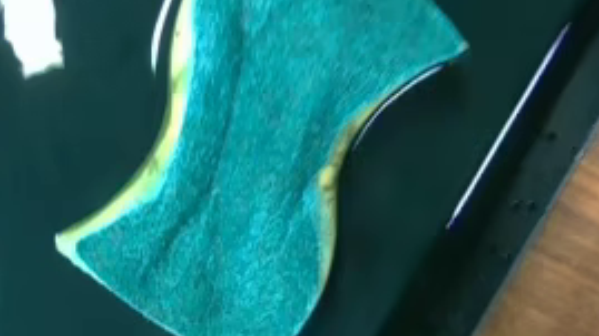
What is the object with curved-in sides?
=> a scrubbing sponge
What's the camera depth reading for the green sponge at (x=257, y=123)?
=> Close to 0.186 m.
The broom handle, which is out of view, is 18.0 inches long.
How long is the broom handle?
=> 18.0 inches
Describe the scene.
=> A sponge with a teal scrubbing side and a yellow edge lies on a glossy, dark surface that shows bright reflections. A strip of brown wood-look surface is visible at the lower right.
